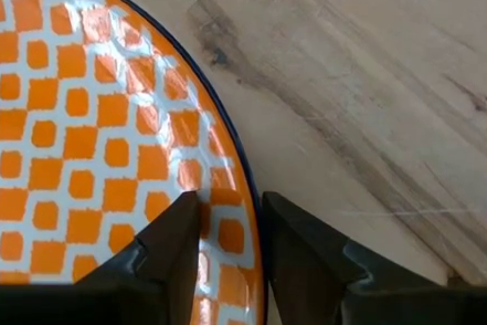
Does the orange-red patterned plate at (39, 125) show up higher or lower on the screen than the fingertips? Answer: Higher
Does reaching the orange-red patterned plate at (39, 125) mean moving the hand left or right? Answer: Left
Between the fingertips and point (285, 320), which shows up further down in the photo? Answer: Point (285, 320)
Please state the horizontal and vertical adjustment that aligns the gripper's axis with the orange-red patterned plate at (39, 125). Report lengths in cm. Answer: 6.4 centimetres to the left; 2.1 centimetres up
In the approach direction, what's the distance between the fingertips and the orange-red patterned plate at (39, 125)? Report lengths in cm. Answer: Around 1.7 centimetres
